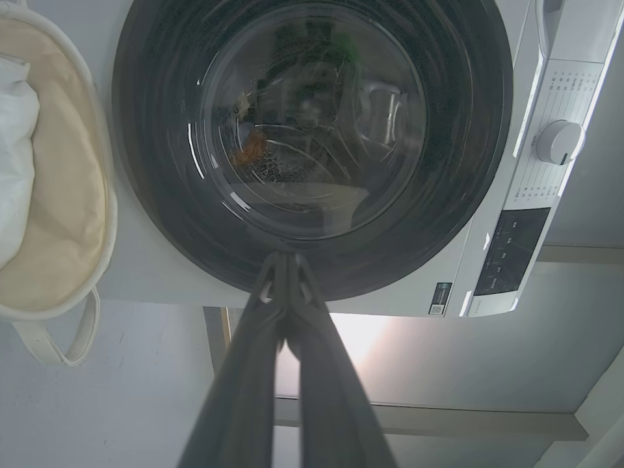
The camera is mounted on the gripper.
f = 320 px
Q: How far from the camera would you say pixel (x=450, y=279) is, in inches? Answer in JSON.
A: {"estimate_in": 19.7}
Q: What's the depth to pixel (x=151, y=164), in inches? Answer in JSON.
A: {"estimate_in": 16.2}
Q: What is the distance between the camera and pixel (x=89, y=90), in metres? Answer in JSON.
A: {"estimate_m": 0.383}
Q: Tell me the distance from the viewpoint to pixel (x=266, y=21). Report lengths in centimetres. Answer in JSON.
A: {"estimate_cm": 36.7}
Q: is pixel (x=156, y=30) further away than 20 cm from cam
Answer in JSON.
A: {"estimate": true}
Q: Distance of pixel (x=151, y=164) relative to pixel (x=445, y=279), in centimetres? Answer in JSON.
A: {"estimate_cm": 45.7}
